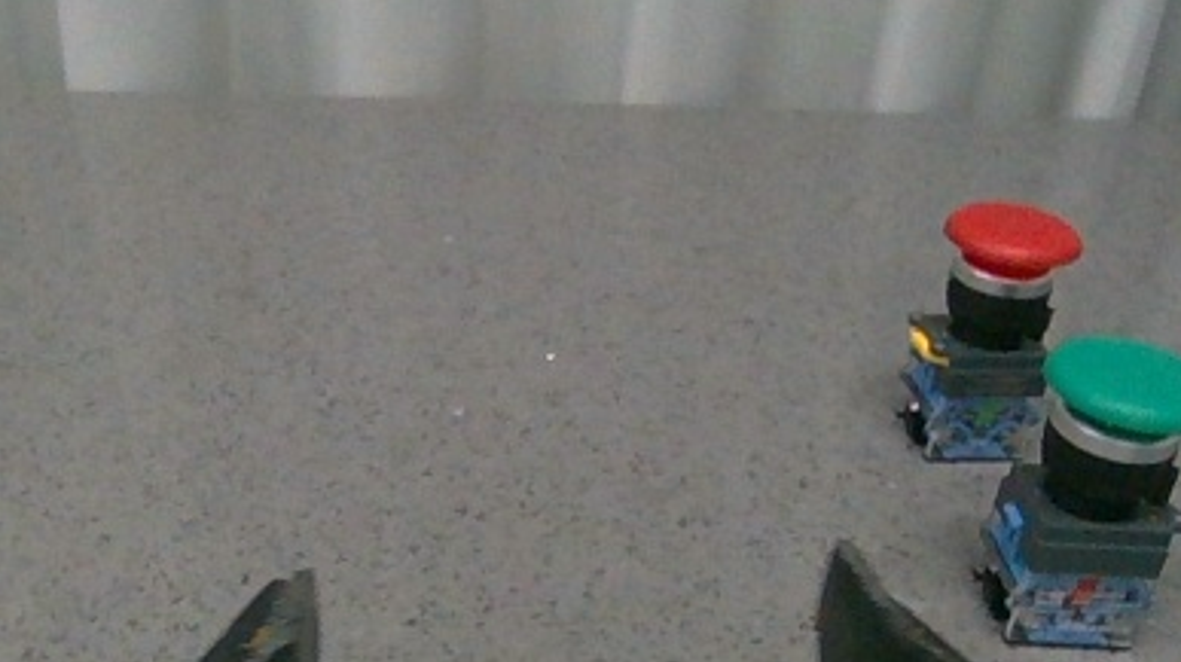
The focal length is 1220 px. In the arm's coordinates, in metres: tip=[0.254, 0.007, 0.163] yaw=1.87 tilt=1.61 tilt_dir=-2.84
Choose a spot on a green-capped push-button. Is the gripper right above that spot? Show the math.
Green-capped push-button: at (1103, 489)
Spot straight below the gripper: below the picture
Gap right in the picture ~ 0.153 m
Gap up in the picture ~ 0.159 m
Picture right, in the arm's axes = (cos(yaw), sin(yaw)) = (cos(1.87), sin(1.87)) = (-0.295, 0.956)
Picture up, in the arm's axes = (-sin(yaw), cos(yaw)) = (-0.956, -0.295)
Move = gap right * picture right + gap up * picture up = 0.153 * (-0.295, 0.956) + 0.159 * (-0.956, -0.295) = (-0.197, 0.099) m
New position = tip + move = (0.254, 0.007) + (-0.197, 0.099) = (0.057, 0.106) m
Distance to move = sqrt((-0.197)**2 + 0.099**2) = 0.220 m
Lined up (within 0.02 m)? 0.220 >= 0.02, so no
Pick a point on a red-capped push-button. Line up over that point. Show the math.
Red-capped push-button: at (993, 334)
Spot straight below the gripper: below the picture
Gap right in the picture ~ 0.162 m
Gap up in the picture ~ 0.245 m
Picture right, in the arm's axes = (cos(yaw), sin(yaw)) = (cos(1.87), sin(1.87)) = (-0.295, 0.956)
Picture up, in the arm's axes = (-sin(yaw), cos(yaw)) = (-0.956, -0.295)
Move = gap right * picture right + gap up * picture up = 0.162 * (-0.295, 0.956) + 0.245 * (-0.956, -0.295) = (-0.282, 0.083) m
New position = tip + move = (0.254, 0.007) + (-0.282, 0.083) = (-0.028, 0.090) m
Distance to move = sqrt((-0.282)**2 + 0.083**2) = 0.294 m
Lined up to begin with (within 0.02 m)? 0.294 >= 0.02, so no
